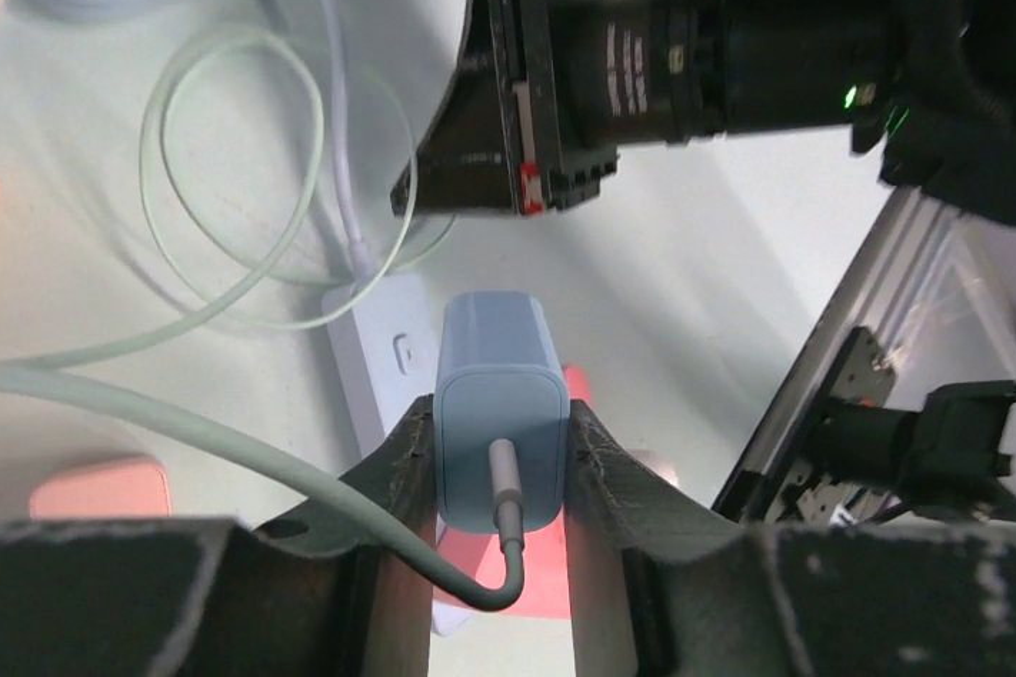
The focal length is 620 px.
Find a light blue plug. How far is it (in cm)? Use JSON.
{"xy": [499, 390], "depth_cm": 12.8}
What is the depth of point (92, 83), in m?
0.252
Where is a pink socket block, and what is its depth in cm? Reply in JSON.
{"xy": [120, 487], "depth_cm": 23.4}
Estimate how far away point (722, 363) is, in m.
0.442
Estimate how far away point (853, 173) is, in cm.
52.5
